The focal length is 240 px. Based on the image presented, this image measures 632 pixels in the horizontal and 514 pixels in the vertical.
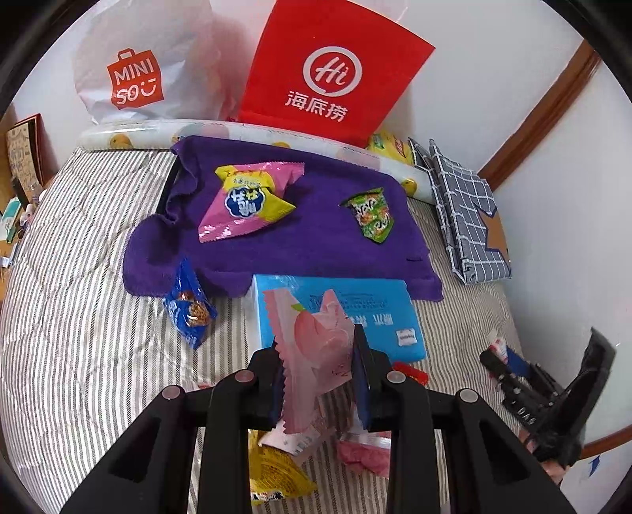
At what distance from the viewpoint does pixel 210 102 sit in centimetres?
27.4

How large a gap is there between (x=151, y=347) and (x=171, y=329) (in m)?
0.027

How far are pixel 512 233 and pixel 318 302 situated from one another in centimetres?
66.9

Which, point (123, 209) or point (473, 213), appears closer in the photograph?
point (123, 209)

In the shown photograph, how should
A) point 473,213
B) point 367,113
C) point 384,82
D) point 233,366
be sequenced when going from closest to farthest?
1. point 233,366
2. point 384,82
3. point 367,113
4. point 473,213

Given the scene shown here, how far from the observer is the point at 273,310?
0.345 feet

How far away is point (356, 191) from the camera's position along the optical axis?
37.1 centimetres

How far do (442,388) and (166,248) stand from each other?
0.359 metres

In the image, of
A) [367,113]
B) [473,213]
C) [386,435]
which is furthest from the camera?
[473,213]

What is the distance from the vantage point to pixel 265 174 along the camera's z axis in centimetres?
23.1

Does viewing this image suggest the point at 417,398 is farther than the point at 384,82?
No

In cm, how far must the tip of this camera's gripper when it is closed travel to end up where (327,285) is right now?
7.4

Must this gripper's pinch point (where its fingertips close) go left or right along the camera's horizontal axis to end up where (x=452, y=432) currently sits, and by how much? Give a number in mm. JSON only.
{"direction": "right", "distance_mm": 41}

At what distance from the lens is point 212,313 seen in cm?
16.6

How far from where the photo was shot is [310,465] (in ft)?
0.553

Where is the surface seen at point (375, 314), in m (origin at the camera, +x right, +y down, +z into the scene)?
(0.047, 0.039, 0.203)

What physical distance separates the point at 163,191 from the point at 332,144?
252 millimetres

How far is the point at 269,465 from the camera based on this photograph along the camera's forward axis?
0.120 meters

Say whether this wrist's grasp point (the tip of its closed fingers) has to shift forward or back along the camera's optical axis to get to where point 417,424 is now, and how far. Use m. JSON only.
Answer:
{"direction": "back", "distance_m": 0.078}

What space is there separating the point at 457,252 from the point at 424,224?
0.083 m

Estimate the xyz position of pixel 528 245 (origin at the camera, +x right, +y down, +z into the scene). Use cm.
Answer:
(57.1, -6.5, 48.5)

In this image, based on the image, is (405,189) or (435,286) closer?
(435,286)

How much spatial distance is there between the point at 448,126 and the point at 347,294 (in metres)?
0.550

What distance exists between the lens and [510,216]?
1.786 feet

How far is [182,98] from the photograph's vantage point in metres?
0.232

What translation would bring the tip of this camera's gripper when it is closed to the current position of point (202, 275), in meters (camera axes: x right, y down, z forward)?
(-0.098, -0.030, 0.053)

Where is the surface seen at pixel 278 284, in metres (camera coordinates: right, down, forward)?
(-0.033, 0.011, 0.185)
